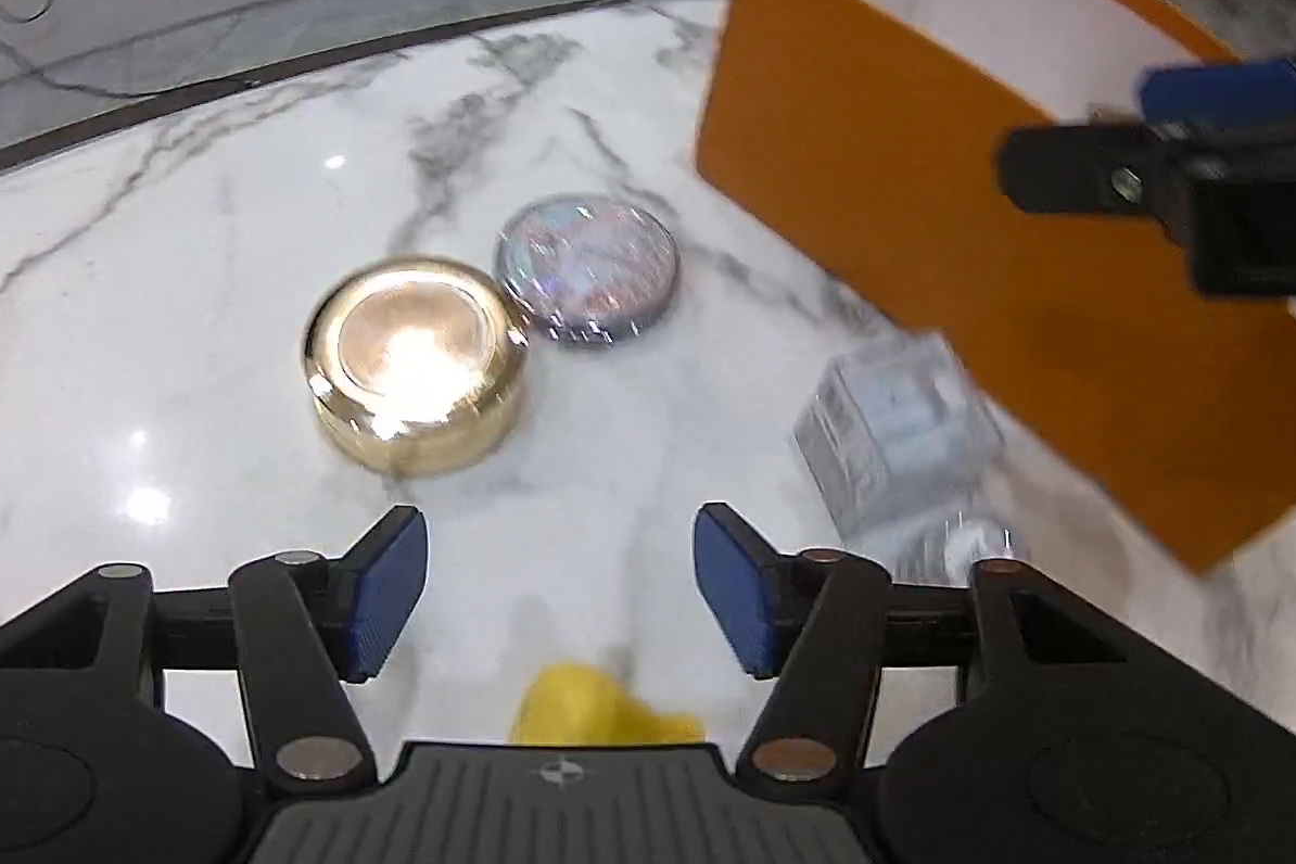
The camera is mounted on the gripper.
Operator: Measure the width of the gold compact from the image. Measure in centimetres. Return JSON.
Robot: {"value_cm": 7.1}
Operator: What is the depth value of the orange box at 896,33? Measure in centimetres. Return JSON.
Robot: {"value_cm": 24.1}
